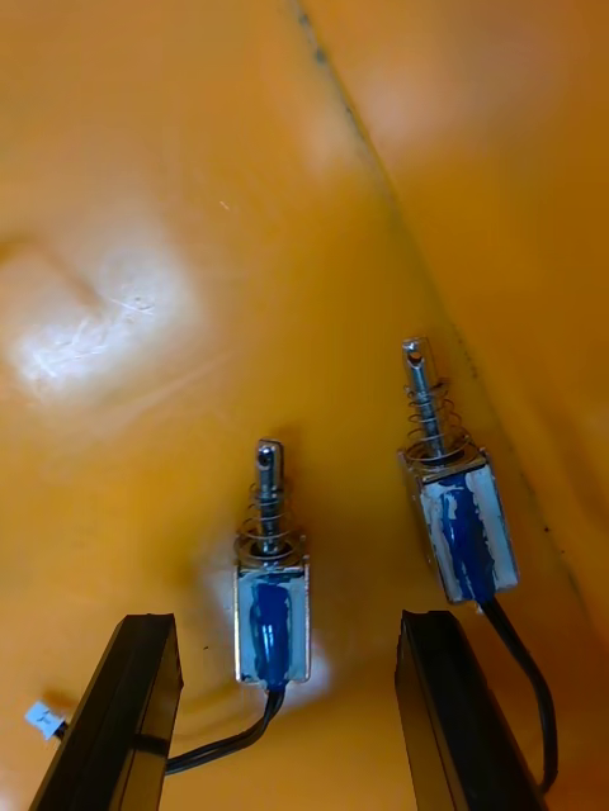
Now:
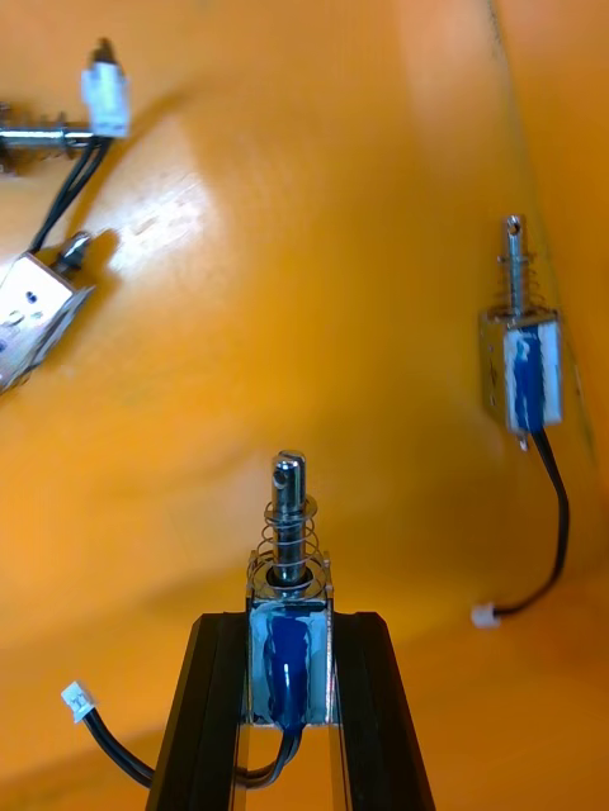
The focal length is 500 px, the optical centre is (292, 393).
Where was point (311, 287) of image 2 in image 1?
[186, 443]
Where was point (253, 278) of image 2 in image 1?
[116, 440]
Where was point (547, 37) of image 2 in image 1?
[420, 127]
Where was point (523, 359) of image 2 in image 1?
[450, 517]
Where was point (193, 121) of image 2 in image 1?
[17, 278]
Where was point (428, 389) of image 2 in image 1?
[352, 545]
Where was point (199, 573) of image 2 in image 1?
hidden
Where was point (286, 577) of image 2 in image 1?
moved
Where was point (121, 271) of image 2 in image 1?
out of view
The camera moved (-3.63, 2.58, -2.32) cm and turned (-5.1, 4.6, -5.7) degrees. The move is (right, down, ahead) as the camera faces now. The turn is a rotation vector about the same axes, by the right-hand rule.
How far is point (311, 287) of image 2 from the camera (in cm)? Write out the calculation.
In image 1: (186, 443)
Lens distortion: small
Without the rotation = (186, 443) rotated by (5.1, -4.6, 5.7) degrees = (141, 386)
Shift in x = 141 - 311 = -170 px
Pixels from centre = 141 - 292 = -151 px
Depth = (focal length * move right - pixels from centre * move ahead) / shift = (500 * (-3.63) - (-151) * (-2.32)) / (-170) = (-1815 - 350.32) / (-170) = -2165.32 / (-170) = 12.7 cm
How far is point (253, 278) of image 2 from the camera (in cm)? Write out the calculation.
In image 1: (116, 440)
Lens distortion: small
Without the rotation = (116, 440) rotated by (5.1, -4.6, 5.7) degrees = (68, 376)
Shift in x = 68 - 253 = -185 px
Pixels from centre = 68 - 292 = -224 px
Depth = (focal length * move right - pixels from centre * move ahead) / shift = (500 * (-3.63) - (-224) * (-2.32)) / (-185) = (-1815 - 519.68) / (-185) = -2334.68 / (-185) = 12.6 cm
